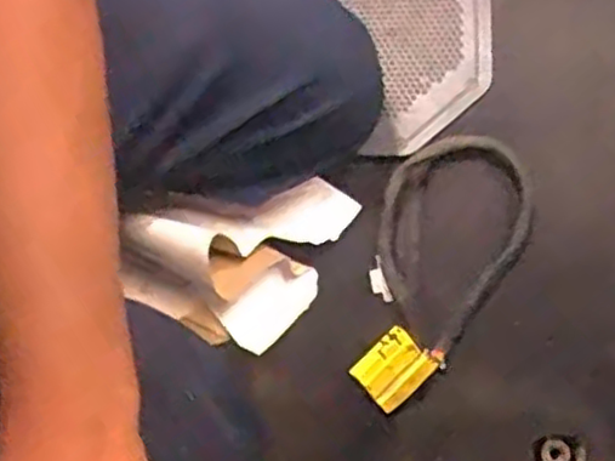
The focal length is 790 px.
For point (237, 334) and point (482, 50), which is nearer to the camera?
point (237, 334)

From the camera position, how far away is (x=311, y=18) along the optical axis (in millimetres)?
550

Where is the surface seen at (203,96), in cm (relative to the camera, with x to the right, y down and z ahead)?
(-6.9, -8.9, 53.3)

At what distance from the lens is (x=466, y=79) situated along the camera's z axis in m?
0.641

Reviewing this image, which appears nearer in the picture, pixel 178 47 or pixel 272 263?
pixel 178 47

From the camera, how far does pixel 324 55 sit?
0.554 metres

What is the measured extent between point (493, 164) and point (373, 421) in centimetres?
22.2

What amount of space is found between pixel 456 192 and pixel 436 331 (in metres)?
0.115

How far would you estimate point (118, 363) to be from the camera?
331 mm

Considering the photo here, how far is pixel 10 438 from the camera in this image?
0.313 meters

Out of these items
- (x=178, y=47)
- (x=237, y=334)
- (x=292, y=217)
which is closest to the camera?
(x=178, y=47)

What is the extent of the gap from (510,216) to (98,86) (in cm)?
36.2

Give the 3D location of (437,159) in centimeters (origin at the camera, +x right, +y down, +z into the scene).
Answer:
(10.4, -5.7, 63.3)

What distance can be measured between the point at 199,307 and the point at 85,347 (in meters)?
0.262

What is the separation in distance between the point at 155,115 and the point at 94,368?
0.246m

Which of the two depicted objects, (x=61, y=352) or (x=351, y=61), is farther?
(x=351, y=61)

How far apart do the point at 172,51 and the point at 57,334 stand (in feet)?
0.832

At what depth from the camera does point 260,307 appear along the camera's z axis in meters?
0.576

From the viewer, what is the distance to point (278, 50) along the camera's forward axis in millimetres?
541

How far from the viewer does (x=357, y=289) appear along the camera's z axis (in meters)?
0.626

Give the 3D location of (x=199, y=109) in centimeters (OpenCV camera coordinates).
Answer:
(-7.2, -8.1, 53.5)

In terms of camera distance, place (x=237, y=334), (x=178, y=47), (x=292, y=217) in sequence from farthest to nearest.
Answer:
1. (x=292, y=217)
2. (x=237, y=334)
3. (x=178, y=47)

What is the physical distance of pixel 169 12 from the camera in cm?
51.2
